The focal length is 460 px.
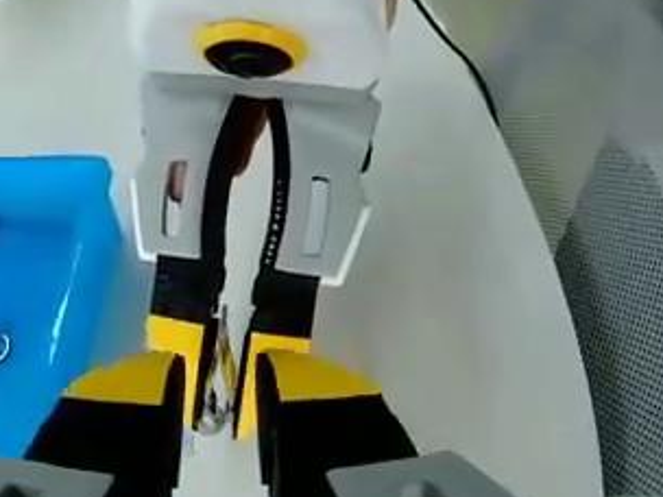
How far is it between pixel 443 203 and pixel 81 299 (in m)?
0.22

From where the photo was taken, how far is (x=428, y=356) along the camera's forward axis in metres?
0.23

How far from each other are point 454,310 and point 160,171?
6.85 inches

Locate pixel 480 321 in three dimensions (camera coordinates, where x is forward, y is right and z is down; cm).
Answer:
(24.7, 8.4, 4.3)

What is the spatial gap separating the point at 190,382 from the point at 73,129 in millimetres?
252

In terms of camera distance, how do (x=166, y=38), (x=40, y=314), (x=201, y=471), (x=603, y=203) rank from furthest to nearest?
(x=603, y=203)
(x=40, y=314)
(x=201, y=471)
(x=166, y=38)

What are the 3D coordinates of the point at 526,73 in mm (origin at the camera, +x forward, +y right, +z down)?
(346, 172, -134)

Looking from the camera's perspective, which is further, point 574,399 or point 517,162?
point 517,162

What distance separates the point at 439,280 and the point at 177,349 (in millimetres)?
158

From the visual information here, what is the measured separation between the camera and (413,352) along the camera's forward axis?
0.767 feet

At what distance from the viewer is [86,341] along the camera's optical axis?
200 mm

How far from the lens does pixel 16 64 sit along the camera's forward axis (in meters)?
0.35

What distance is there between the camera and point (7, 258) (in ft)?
0.76

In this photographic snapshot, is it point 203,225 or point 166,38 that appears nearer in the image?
point 166,38

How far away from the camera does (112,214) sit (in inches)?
9.26

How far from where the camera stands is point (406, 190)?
0.30 metres

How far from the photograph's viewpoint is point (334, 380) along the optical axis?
0.11 m

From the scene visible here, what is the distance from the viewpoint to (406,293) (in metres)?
0.25

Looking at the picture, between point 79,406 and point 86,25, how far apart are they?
473 millimetres

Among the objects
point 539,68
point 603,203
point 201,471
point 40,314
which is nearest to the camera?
point 201,471

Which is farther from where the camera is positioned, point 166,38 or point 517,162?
point 517,162

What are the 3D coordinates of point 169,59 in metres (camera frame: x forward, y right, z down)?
(0.110, -0.043, -0.050)

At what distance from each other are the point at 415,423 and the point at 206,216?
142mm
